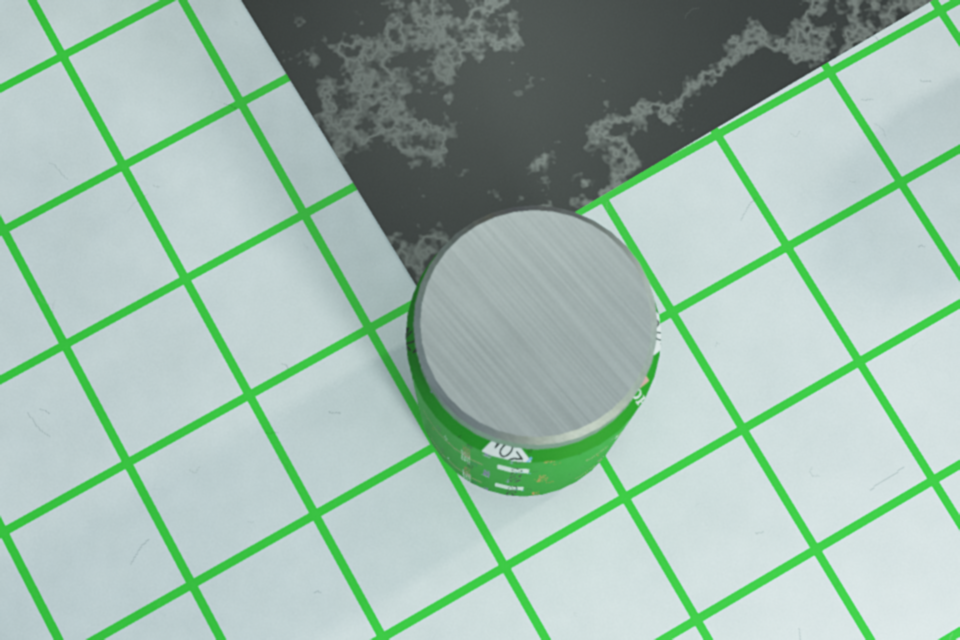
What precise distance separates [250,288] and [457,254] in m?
0.161

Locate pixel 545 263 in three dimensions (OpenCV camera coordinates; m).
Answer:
(0.019, -0.016, 0.472)

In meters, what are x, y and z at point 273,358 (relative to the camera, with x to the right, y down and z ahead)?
(-0.076, 0.014, 0.607)

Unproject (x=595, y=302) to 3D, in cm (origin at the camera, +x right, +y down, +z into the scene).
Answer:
(3.3, -0.5, 47.0)

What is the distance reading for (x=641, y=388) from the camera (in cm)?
48.3

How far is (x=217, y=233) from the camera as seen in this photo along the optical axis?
0.616 meters

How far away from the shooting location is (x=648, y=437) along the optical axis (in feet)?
1.974

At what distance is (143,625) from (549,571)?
0.481 ft

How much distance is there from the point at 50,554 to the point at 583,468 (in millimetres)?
198

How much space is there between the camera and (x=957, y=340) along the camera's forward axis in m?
0.609

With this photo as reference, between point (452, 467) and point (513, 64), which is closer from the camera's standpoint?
point (452, 467)

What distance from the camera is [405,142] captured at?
62.3cm

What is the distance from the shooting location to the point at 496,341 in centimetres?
46.7

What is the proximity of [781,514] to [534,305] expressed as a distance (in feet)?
0.573

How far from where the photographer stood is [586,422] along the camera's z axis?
0.463m

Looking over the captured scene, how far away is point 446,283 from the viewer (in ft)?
1.544

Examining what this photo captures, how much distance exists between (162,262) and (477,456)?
175mm

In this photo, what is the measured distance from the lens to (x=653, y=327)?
18.47 inches
